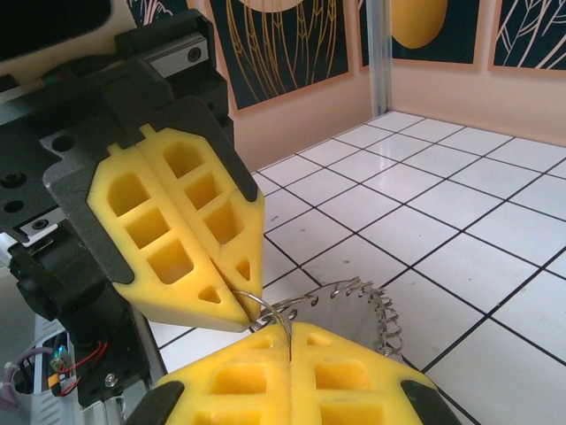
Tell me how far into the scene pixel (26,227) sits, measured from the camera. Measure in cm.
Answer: 13.0 centimetres from the camera.
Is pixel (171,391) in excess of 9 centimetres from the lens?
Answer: nope
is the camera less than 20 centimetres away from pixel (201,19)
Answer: yep
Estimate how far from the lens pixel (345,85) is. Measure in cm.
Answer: 86.3 centimetres or so.
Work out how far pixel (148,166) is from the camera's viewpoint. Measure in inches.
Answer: Depth: 4.1 inches.
